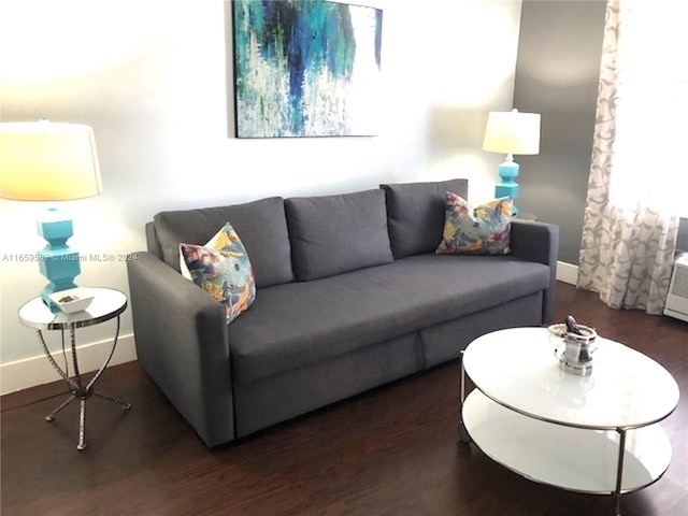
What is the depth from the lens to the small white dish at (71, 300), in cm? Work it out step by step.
Edges: (53, 303), (93, 294)
True span across the view ≈ 16.7 cm
Span in pixels = √((93 - 53)² + (303 - 294)²) = 41 px
Focal length ≈ 550 px
Distance from the camera = focal length × true span / span in pixels = 550 × 16.7 / 41 = 224.0 cm
